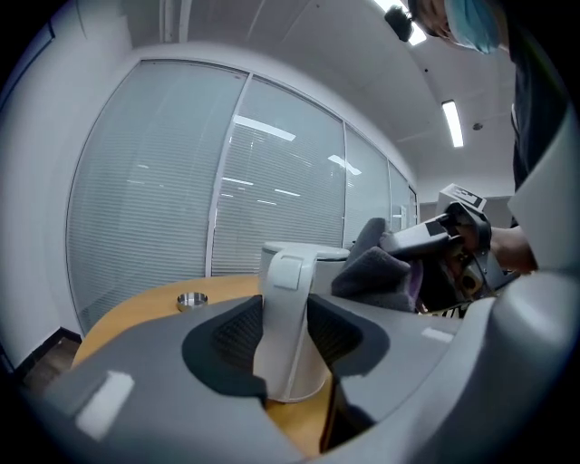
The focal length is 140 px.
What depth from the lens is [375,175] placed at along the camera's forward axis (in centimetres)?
159.5

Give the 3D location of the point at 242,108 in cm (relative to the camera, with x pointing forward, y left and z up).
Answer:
(78.3, 34.5, 90.6)

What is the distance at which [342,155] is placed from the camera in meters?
1.265

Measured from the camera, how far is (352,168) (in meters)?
1.347

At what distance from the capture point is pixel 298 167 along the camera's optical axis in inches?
39.89

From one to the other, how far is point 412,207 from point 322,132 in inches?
115.05

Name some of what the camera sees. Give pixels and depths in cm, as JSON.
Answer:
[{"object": "broad strap-like handle", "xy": [284, 309], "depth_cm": 10.5}]

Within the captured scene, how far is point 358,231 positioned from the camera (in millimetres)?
1374

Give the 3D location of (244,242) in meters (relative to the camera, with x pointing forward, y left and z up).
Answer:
(0.830, 0.280, -0.075)

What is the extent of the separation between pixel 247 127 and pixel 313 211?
0.801 meters

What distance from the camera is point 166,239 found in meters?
0.612

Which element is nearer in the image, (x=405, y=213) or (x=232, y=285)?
(x=232, y=285)

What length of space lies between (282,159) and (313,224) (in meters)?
0.549

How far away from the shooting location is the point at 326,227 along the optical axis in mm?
1152

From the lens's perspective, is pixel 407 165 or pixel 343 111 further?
pixel 407 165

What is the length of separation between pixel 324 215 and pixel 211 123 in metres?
1.095

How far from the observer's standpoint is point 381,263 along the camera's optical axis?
96 mm

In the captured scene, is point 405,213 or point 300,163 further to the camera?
point 405,213
